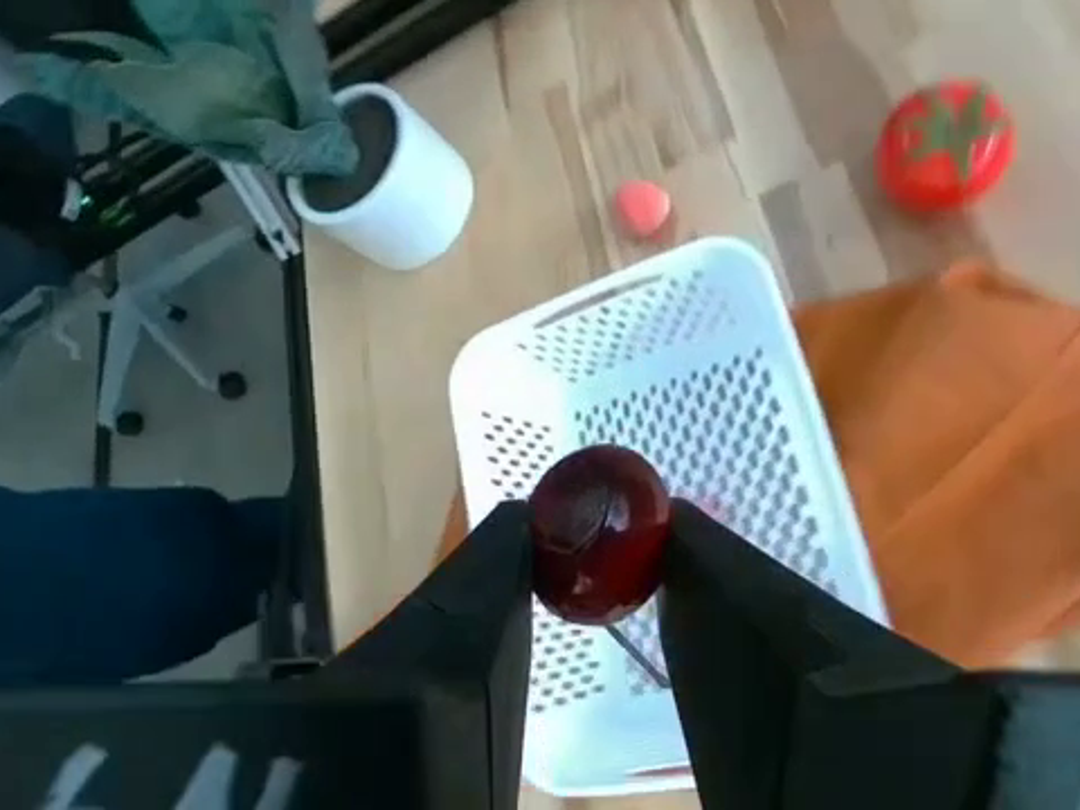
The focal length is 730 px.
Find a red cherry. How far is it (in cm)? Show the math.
Pixel: (599, 502)
Opposite edges: (599, 446), (599, 624)
Span in pixels = 624 − 446 = 178 px
Physical span ≈ 2.3 cm
Depth = focal length × physical span ÷ span in pixels = 730 × 2.3 ÷ 178 = 9.4 cm
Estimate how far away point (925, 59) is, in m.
0.362
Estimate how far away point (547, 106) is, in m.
0.470
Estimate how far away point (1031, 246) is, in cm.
32.1
